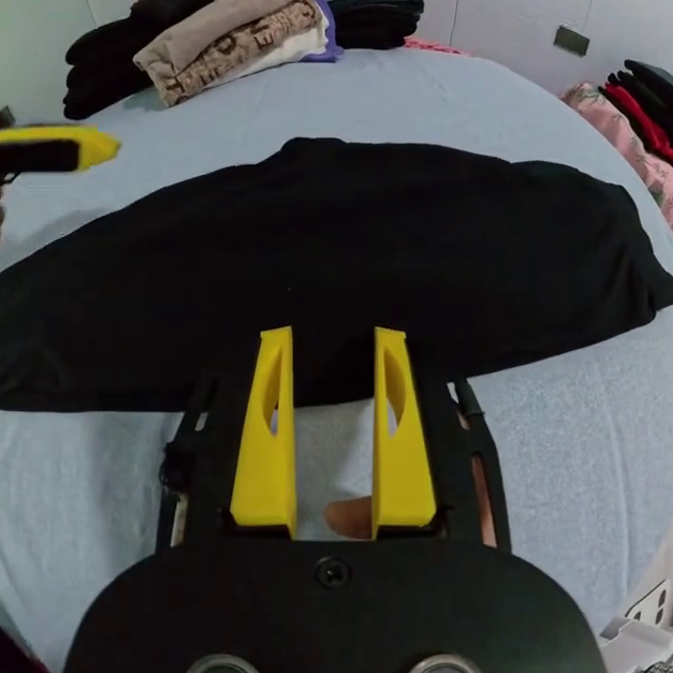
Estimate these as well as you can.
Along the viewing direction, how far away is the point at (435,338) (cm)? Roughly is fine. The point at (435,338) sits about 19 centimetres away.
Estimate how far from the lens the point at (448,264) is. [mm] Depth: 204 millimetres.
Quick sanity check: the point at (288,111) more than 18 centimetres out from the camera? yes
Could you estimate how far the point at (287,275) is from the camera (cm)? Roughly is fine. I'd estimate 21 centimetres.
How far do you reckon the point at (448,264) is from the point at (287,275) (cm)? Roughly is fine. Straight line: 12 centimetres.
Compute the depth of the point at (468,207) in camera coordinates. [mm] Depth: 220 millimetres.
